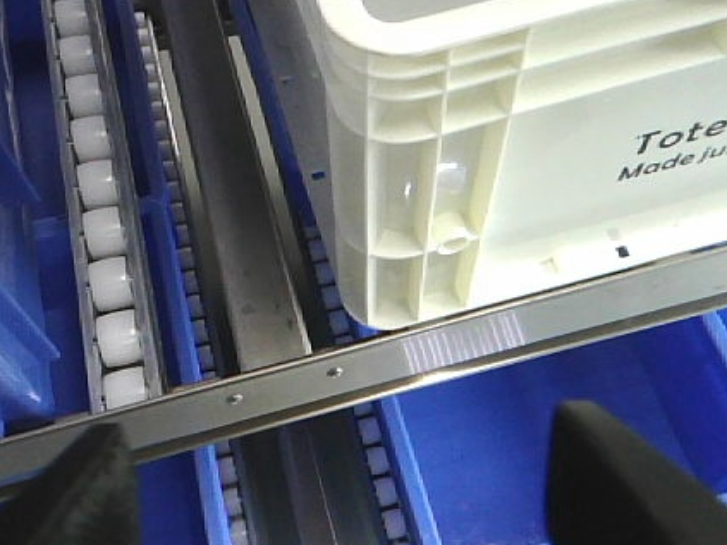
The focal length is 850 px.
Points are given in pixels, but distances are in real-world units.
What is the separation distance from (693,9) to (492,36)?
7.6 centimetres

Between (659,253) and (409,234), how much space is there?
6.32 inches

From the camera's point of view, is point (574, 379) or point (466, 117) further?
point (574, 379)

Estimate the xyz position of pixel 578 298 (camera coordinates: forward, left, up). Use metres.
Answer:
(0.459, -0.114, -0.014)

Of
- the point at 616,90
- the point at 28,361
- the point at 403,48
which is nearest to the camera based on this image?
the point at 403,48

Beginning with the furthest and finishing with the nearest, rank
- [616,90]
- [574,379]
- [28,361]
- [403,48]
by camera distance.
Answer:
[574,379], [28,361], [616,90], [403,48]

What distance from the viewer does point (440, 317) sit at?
449mm

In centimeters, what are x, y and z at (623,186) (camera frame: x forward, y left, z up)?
(41.3, -12.4, 4.1)

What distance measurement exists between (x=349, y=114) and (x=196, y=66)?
0.829 feet

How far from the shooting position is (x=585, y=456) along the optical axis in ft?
0.341

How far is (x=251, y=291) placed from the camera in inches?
17.97

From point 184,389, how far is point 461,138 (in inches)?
7.89

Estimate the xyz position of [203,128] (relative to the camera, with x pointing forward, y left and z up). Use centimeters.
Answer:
(50.5, 9.6, 8.6)

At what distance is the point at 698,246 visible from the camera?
1.524 ft

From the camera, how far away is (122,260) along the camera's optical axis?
492 mm

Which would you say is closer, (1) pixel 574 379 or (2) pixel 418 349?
(2) pixel 418 349

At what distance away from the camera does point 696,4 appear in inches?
11.76

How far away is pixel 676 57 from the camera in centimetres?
31.7

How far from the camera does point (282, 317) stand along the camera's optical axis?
45.0 cm

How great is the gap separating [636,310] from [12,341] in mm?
320

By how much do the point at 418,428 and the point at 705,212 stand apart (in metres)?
0.505

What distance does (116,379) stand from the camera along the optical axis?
0.454m

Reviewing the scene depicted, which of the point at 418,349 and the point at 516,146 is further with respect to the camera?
the point at 418,349
